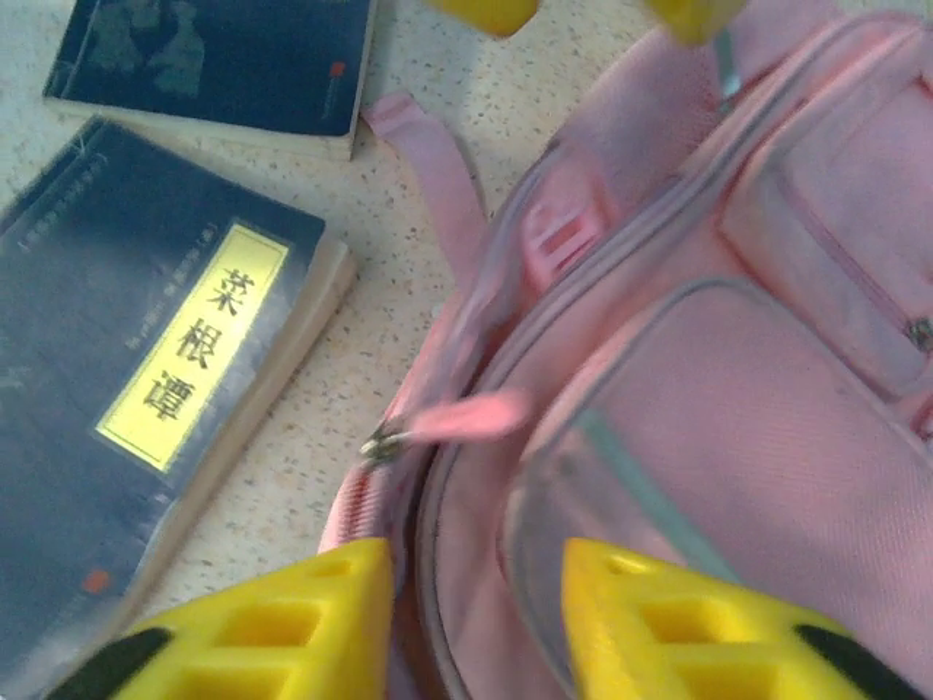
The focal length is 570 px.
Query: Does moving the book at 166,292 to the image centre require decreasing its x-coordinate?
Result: No.
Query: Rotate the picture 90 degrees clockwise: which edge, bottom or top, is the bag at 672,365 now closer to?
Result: Bottom.
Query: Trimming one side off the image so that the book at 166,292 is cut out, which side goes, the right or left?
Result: Left.
